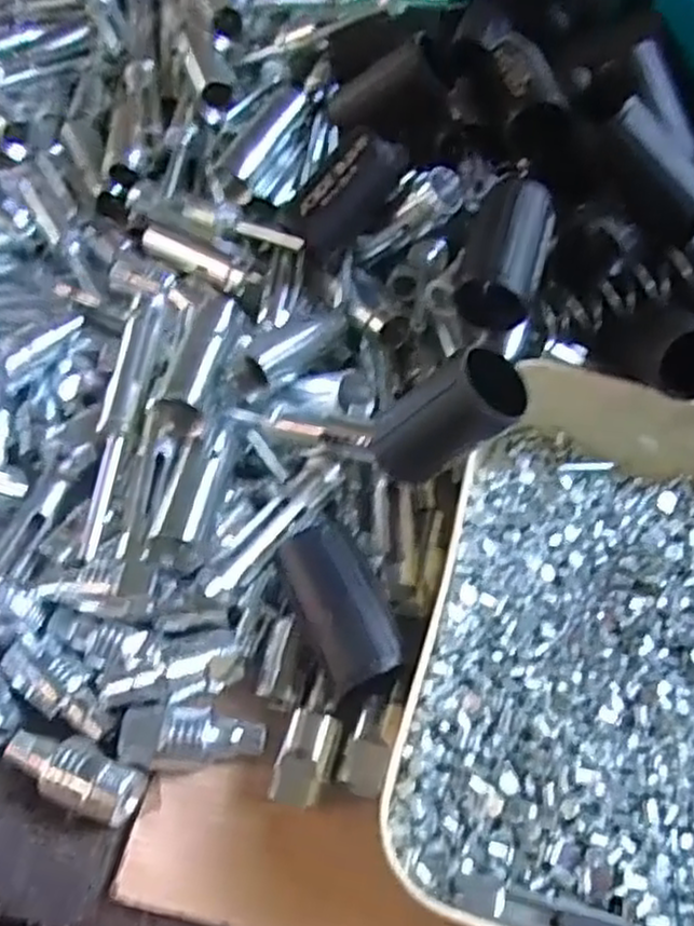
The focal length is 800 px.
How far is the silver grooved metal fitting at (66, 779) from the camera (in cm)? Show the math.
Endpoints: (10, 739), (135, 812)
Real span: about 5.3 cm
Span in pixels = sqrt((135 - 10)^2 + (812 - 739)^2) = 145 px
Depth = focal length * real span / span in pixels = 800 * 5.3 / 145 = 29.2 cm
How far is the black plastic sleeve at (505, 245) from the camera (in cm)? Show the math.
Endpoints: (529, 178), (481, 329)
Real span: about 7.0 cm
Span in pixels = sqrt((529 - 481)^2 + (329 - 178)^2) = 158 px
Depth = focal length * real span / span in pixels = 800 * 7.0 / 158 = 35.4 cm
